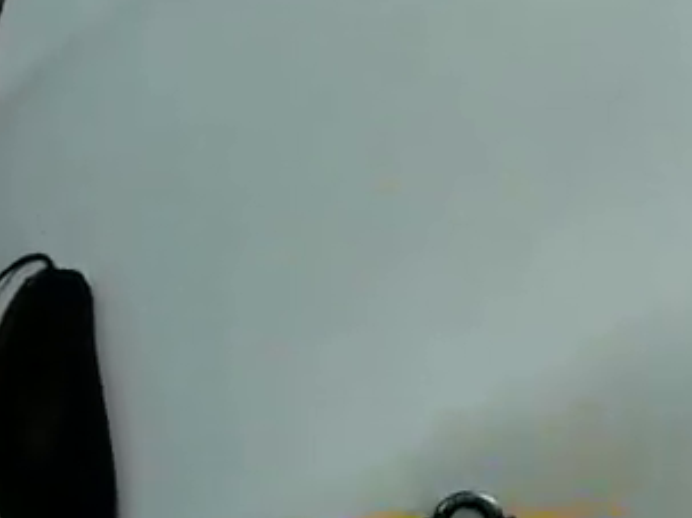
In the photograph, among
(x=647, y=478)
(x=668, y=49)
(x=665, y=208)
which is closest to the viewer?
(x=647, y=478)

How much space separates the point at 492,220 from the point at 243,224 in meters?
0.09

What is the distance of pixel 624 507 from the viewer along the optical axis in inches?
4.10

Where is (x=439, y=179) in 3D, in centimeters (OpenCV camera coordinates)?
(3.1, -2.7, 15.8)

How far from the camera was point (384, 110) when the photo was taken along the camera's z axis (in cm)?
17.6

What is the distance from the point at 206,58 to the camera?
219 millimetres

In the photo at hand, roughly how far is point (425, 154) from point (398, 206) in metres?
0.02

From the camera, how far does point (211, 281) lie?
0.17m

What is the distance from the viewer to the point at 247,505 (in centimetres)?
13.3

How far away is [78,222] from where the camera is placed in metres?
0.20

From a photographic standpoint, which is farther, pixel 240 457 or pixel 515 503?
pixel 240 457

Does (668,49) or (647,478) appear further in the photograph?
(668,49)

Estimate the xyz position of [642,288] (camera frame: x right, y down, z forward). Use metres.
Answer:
(0.089, 0.008, 0.127)

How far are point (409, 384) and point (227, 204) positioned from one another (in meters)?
0.10

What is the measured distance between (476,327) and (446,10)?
0.474 ft

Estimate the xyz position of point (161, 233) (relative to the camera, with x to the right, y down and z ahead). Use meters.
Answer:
(-0.074, -0.011, 0.181)

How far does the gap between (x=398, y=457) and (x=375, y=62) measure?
0.15 meters

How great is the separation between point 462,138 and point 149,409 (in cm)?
14.4

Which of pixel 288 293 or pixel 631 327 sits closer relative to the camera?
pixel 631 327

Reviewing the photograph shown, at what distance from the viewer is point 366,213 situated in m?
0.16

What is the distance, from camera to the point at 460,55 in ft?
0.59

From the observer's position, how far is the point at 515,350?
130 millimetres

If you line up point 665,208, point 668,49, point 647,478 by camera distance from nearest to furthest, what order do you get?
point 647,478, point 665,208, point 668,49
